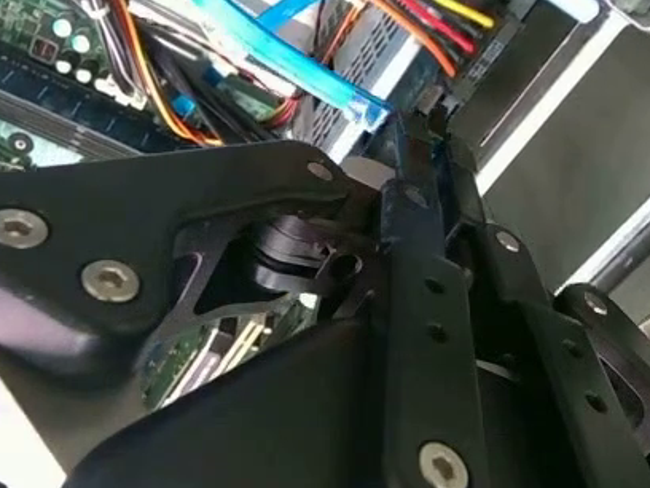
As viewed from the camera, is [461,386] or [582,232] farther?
[582,232]

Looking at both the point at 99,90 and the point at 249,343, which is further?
the point at 249,343

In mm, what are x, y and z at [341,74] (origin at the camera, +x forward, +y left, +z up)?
(216, -6, 59)

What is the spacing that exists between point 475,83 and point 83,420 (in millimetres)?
119

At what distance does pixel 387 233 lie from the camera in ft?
0.336

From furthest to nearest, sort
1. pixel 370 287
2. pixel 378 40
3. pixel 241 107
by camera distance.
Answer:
1. pixel 241 107
2. pixel 378 40
3. pixel 370 287

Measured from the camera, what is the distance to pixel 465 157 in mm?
150

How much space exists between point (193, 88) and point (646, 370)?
0.202m

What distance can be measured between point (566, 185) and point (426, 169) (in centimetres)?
13.0

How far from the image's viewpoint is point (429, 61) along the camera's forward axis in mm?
163

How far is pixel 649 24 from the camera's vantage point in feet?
0.482

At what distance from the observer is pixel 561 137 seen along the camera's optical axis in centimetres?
25.2

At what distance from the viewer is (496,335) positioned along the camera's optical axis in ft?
0.347

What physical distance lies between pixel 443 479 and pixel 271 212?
52mm

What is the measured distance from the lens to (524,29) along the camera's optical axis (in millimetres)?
152

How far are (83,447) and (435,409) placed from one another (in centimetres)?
3.7

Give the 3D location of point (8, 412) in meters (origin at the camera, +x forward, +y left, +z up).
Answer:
(0.068, 0.032, -0.017)

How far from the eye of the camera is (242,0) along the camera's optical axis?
29.5 centimetres

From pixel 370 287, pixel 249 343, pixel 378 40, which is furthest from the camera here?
pixel 249 343

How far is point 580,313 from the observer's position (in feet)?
0.367

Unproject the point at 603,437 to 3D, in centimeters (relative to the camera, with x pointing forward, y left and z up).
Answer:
(7.7, -3.4, -2.4)

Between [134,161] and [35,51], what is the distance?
9.19 inches

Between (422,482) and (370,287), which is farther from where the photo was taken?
(370,287)
